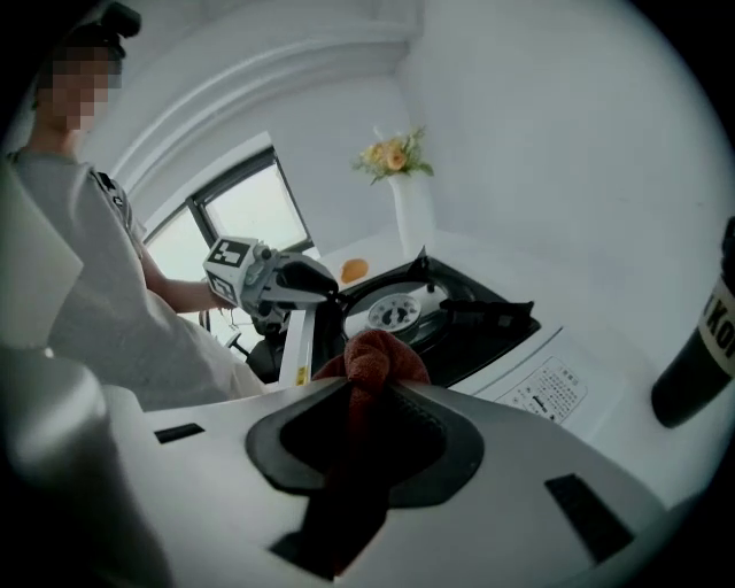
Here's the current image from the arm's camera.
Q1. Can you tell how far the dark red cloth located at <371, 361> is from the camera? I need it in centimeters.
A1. Depth: 10.2 cm.

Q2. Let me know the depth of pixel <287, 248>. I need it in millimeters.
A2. Roughly 1542 mm from the viewpoint.

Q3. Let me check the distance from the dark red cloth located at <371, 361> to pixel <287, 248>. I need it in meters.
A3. My estimate is 1.691 m.

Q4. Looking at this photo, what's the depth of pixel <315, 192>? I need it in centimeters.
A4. 111.2 cm.

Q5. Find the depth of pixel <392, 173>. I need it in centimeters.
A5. Close to 38.7 cm.

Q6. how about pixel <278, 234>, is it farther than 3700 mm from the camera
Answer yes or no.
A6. No.

